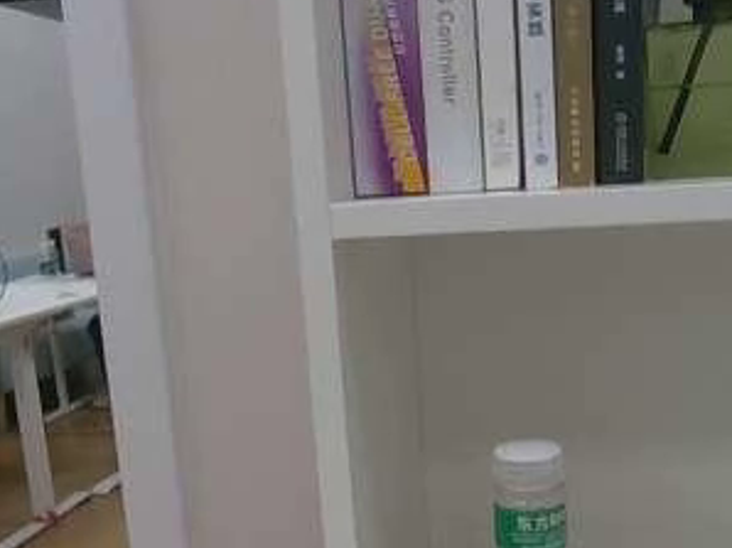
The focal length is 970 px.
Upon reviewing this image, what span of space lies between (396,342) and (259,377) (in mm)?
165

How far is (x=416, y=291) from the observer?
2.449 feet

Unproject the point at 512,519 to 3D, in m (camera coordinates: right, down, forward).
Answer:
(0.081, 0.137, 0.525)

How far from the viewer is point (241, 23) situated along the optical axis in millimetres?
758

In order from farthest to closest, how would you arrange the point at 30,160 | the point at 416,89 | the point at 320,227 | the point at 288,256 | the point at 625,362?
the point at 30,160
the point at 288,256
the point at 625,362
the point at 416,89
the point at 320,227

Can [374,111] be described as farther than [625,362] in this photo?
No

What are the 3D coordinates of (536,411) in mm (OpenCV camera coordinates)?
(132, 107, 738)

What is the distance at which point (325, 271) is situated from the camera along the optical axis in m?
0.51

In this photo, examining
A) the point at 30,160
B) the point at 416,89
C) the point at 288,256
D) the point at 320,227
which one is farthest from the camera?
the point at 30,160

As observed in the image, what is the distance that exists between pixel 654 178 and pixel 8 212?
5089 millimetres

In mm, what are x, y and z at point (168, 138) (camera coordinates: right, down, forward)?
(-155, -105, 783)

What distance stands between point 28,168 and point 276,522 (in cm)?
499.2

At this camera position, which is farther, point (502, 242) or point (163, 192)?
point (163, 192)

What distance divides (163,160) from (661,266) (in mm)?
396

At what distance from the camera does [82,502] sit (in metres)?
3.40

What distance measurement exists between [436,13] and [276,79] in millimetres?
242

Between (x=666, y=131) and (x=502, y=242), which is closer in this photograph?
(x=666, y=131)

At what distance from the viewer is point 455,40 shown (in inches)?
21.25

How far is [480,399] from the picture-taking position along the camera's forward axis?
0.75 metres

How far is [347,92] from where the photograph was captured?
55.4cm

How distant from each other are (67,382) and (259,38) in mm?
4448

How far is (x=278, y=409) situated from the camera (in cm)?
79.2

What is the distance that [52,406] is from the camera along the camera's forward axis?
470.2 cm
